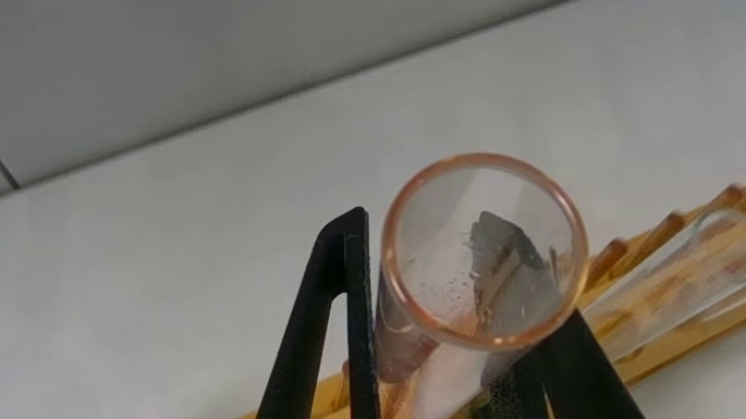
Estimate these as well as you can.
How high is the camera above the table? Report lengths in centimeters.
31.9 cm
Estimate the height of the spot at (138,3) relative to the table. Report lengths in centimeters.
9.2 cm
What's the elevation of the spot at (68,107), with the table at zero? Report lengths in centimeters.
4.6 cm
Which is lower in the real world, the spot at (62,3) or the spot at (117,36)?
the spot at (117,36)
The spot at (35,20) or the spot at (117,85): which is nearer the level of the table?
the spot at (117,85)
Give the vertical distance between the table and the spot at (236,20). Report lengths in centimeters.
6.7 cm
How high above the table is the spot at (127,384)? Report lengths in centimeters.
0.0 cm
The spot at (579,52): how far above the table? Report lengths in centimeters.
0.0 cm
